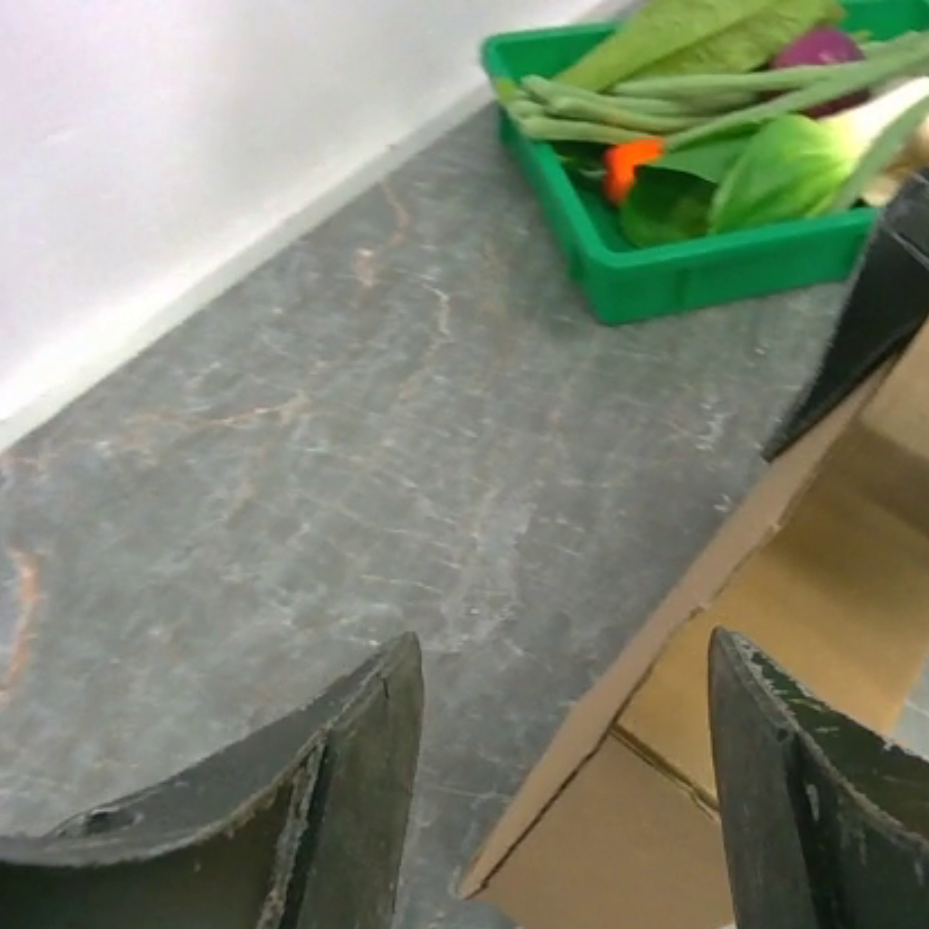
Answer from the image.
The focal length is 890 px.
Measured only along the gripper's pointing direction, how far away from the fingertips is the green tray at pixel (630, 282)? In meters, please. A rough figure will do.
Answer: 0.37 meters
whats the distance to the cardboard at pixel (839, 564) from the gripper fingers
In meters, please. A rough figure will do.
Answer: 0.11 meters
What's the lateral misalignment of the green tray at pixel (630, 282) relative to the jaws? In meters, please. A rough figure will do.
Answer: Right by 0.04 meters
